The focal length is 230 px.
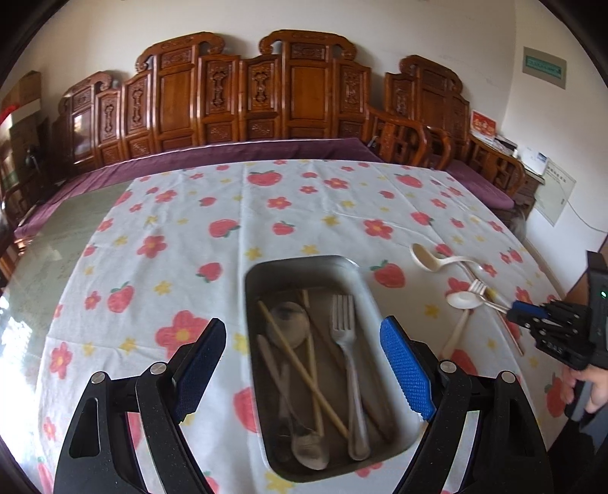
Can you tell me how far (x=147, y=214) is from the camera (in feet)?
1.271

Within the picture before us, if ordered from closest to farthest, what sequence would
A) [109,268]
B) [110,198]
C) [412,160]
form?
[109,268], [110,198], [412,160]

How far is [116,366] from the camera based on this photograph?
18.2 centimetres

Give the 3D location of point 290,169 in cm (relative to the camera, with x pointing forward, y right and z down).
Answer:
(54.4, -3.2, -21.9)

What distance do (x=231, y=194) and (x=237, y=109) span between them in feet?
2.760

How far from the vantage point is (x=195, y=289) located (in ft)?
0.902

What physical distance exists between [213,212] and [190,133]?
0.928 m

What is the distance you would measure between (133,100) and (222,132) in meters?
0.611

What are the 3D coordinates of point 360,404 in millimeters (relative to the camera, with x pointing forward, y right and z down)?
(179, 51, 133)

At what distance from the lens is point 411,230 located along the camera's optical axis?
1.301 ft

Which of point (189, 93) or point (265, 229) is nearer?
point (265, 229)

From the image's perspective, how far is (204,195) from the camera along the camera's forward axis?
0.439 meters

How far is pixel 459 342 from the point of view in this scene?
237mm

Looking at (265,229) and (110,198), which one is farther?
(110,198)

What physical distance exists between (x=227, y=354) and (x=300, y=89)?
4.034 feet

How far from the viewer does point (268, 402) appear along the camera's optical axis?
18.6 cm

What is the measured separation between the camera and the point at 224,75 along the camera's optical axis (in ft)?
2.844
